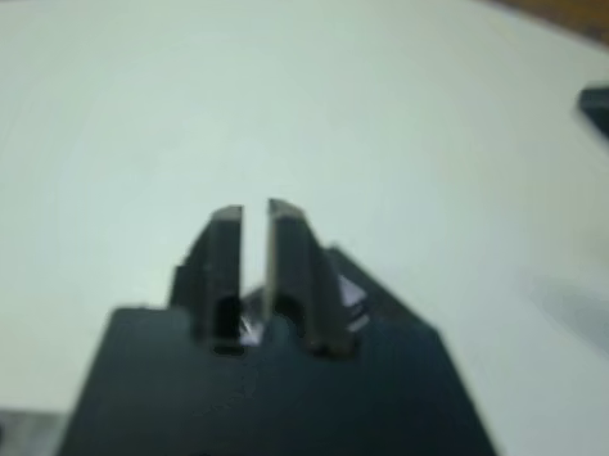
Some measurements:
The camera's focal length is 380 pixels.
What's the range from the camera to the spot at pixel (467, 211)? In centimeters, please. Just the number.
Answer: 26.9
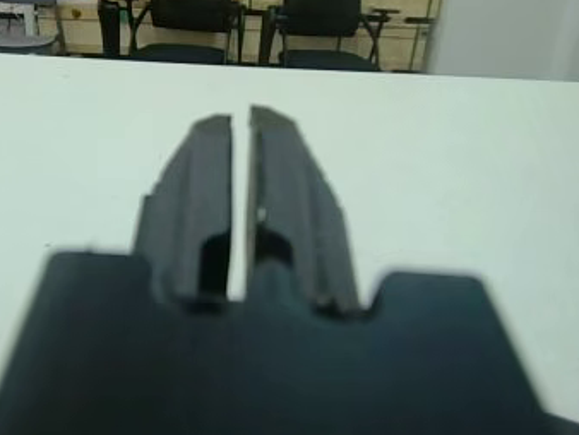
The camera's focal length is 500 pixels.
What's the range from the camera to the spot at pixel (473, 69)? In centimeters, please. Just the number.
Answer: 284.6
